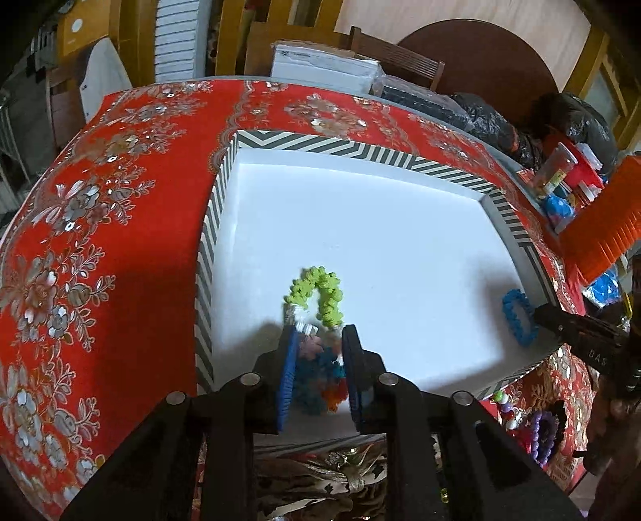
### What is the depth value of the point at column 487, row 103?
601 millimetres

### Along the viewing direction, how far away is the point at column 160, row 213?
164 millimetres

### How far off is the point at column 170, row 355 from whoever took this picture?
116 millimetres

### Compare the depth of the point at column 509, row 210 and the point at column 432, row 423; which is closer to the camera?
the point at column 432, row 423

